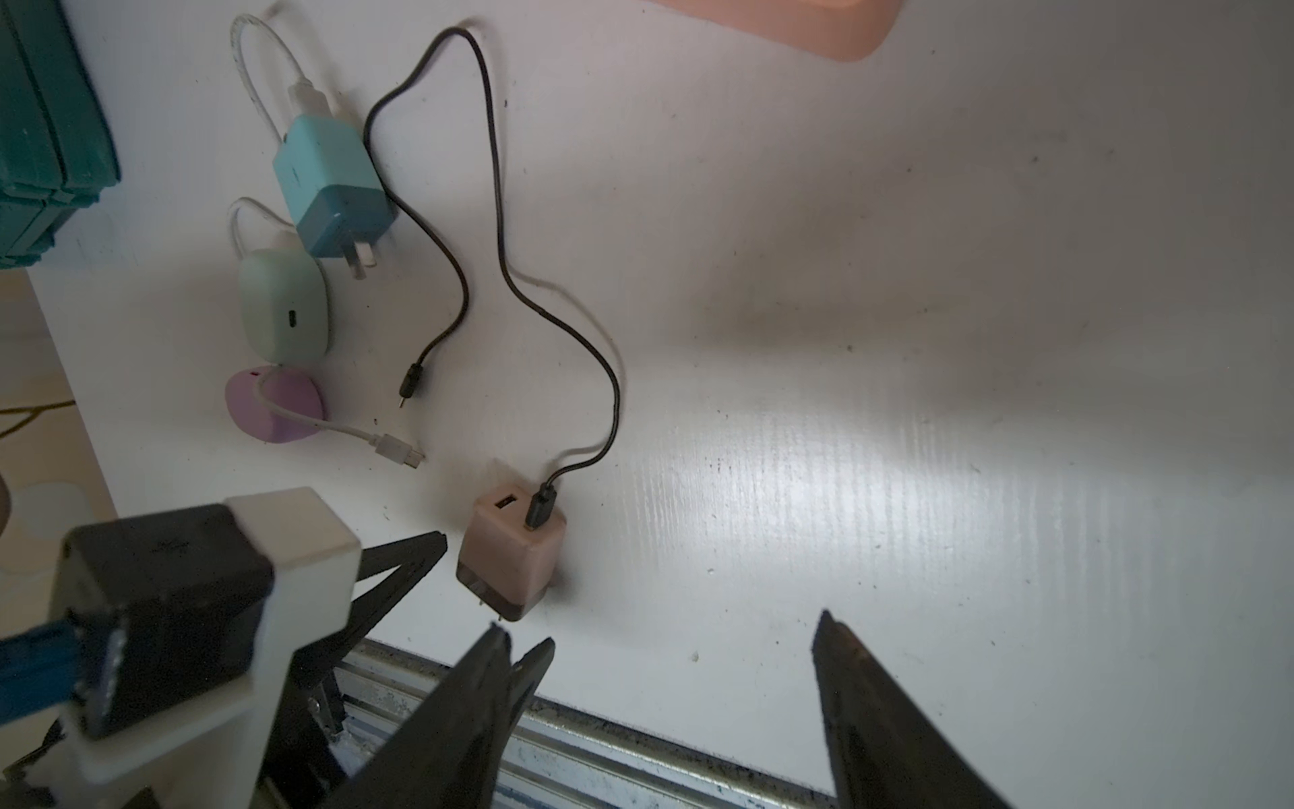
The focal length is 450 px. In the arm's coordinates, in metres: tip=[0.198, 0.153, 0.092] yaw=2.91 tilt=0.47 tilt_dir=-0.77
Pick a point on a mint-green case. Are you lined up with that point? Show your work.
Mint-green case: pixel (284, 315)
Where the gripper would land: (754, 485)
Offset right in the picture ≈ -0.251 m
Offset up in the picture ≈ 0.055 m
Picture right, in the arm's axes = (cos(yaw), sin(yaw)) = (cos(2.91), sin(2.91)) = (-0.973, 0.230)
Picture up, in the arm's axes = (-sin(yaw), cos(yaw)) = (-0.230, -0.973)
Move = offset right · picture right + offset up · picture up = -0.251 · (-0.973, 0.230) + 0.055 · (-0.230, -0.973) = (0.232, -0.111) m
New position = tip + move = (0.198, 0.153) + (0.232, -0.111) = (0.430, 0.042) m
Distance to move = √(0.232² + (-0.111)²) = 0.257 m
Lined up (within 0.02 m)? 0.257 ≥ 0.02, so no
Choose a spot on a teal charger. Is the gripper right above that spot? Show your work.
Teal charger: pixel (328, 190)
Where the gripper would land: (754, 485)
Offset right in the picture ≈ -0.188 m
Offset up in the picture ≈ 0.107 m
Picture right, in the arm's axes = (cos(yaw), sin(yaw)) = (cos(2.91), sin(2.91)) = (-0.973, 0.230)
Picture up, in the arm's axes = (-sin(yaw), cos(yaw)) = (-0.230, -0.973)
Move = offset right · picture right + offset up · picture up = -0.188 · (-0.973, 0.230) + 0.107 · (-0.230, -0.973) = (0.158, -0.147) m
New position = tip + move = (0.198, 0.153) + (0.158, -0.147) = (0.356, 0.006) m
Distance to move = √(0.158² + (-0.147)²) = 0.216 m
Lined up (within 0.02 m)? 0.216 ≥ 0.02, so no
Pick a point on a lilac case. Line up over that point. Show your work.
Lilac case: pixel (261, 393)
Where the gripper would land: (754, 485)
Offset right in the picture ≈ -0.280 m
Offset up in the picture ≈ 0.012 m
Picture right, in the arm's axes = (cos(yaw), sin(yaw)) = (cos(2.91), sin(2.91)) = (-0.973, 0.230)
Picture up, in the arm's axes = (-sin(yaw), cos(yaw)) = (-0.230, -0.973)
Move = offset right · picture right + offset up · picture up = -0.280 · (-0.973, 0.230) + 0.012 · (-0.230, -0.973) = (0.270, -0.076) m
New position = tip + move = (0.198, 0.153) + (0.270, -0.076) = (0.468, 0.077) m
Distance to move = √(0.270² + (-0.076)²) = 0.280 m
Lined up already (within 0.02 m)? 0.280 ≥ 0.02, so no
